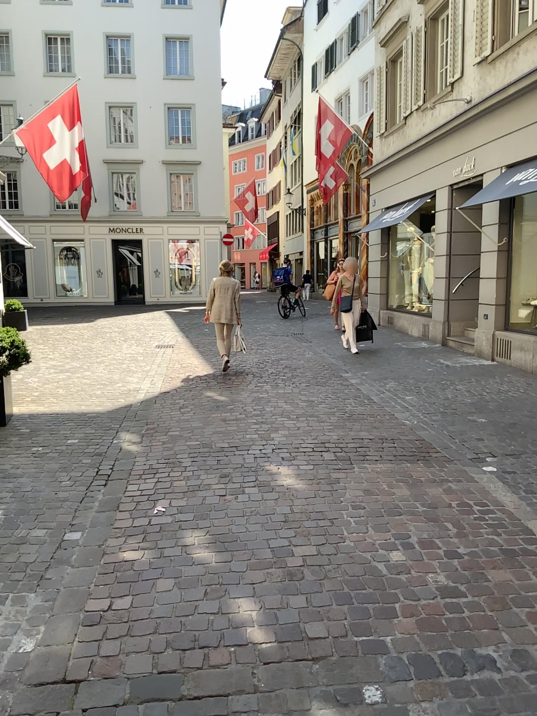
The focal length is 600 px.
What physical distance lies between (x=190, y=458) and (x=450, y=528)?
6.98 ft

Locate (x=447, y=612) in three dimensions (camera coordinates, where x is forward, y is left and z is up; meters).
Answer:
(2.67, -0.80, -1.15)

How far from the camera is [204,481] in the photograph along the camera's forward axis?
14.1 feet

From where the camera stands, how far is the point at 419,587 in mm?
2873

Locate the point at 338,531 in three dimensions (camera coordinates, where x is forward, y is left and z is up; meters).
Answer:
(3.46, -0.40, -1.02)

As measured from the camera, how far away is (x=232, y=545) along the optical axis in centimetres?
331

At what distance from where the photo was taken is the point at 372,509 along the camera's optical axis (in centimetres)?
378

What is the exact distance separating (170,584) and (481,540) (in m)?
1.75

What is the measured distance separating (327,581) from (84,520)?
5.34 ft

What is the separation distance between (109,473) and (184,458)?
0.61m

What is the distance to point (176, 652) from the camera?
7.98ft

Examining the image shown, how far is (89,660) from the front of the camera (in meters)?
2.40

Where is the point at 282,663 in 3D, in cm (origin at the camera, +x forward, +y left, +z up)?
(235, -5, -121)

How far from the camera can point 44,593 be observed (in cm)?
290

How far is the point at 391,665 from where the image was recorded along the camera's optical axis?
2311mm

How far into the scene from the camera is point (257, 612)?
2.68m
